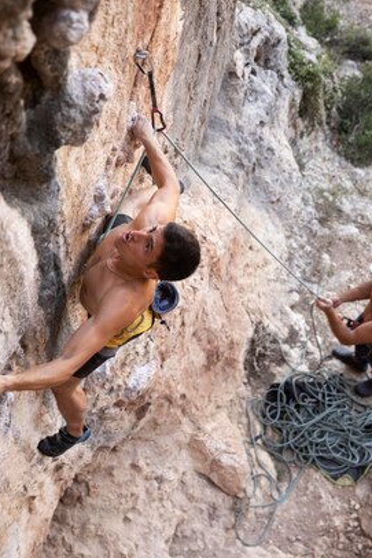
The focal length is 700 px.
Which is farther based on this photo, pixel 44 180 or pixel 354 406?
pixel 354 406

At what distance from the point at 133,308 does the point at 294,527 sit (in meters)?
2.70

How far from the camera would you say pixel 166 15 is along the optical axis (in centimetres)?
367

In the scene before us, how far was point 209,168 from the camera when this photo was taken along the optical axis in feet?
19.0

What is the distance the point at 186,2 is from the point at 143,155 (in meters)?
1.12

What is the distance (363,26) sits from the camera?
10.4 meters

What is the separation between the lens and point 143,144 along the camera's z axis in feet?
11.3

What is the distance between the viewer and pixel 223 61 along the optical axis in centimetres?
596

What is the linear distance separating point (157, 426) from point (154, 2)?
8.51 feet

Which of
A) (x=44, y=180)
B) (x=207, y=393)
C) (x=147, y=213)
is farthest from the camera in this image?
(x=207, y=393)

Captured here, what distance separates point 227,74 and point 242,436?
316 cm

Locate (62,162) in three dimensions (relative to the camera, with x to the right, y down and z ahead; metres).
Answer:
(-0.48, -0.45, 2.72)

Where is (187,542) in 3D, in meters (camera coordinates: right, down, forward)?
(0.01, 1.67, 4.45)

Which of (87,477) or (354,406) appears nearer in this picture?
(87,477)

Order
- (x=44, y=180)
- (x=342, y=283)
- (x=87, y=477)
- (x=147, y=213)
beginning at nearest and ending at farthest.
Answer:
(x=44, y=180) < (x=147, y=213) < (x=87, y=477) < (x=342, y=283)

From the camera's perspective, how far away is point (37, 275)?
2.72 m

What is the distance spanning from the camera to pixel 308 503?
4.97m

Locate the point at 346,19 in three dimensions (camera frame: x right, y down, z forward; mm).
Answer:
(2321, -3750, 10458)

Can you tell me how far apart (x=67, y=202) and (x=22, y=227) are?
0.40 m

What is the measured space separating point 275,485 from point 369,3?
842cm

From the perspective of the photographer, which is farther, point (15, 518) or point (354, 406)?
point (354, 406)

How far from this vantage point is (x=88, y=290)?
3029 millimetres

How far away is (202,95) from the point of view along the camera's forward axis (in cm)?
537
